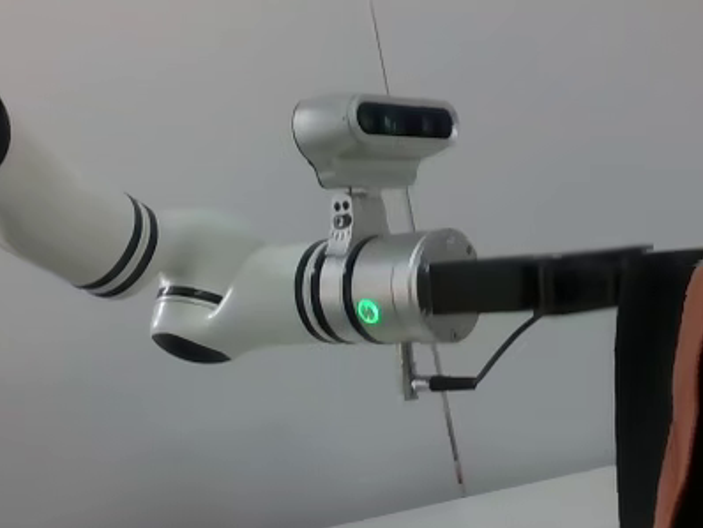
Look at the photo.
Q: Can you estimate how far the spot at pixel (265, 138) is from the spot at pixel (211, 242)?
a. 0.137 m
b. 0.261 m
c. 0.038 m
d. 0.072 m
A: b. 0.261 m
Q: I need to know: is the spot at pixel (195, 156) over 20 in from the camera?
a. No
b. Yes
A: b. Yes
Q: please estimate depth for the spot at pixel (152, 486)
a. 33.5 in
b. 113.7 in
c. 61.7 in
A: a. 33.5 in
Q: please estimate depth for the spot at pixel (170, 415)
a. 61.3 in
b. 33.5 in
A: b. 33.5 in
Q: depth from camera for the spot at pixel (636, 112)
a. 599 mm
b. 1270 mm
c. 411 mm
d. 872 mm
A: d. 872 mm
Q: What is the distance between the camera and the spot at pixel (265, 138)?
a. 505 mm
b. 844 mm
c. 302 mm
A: b. 844 mm
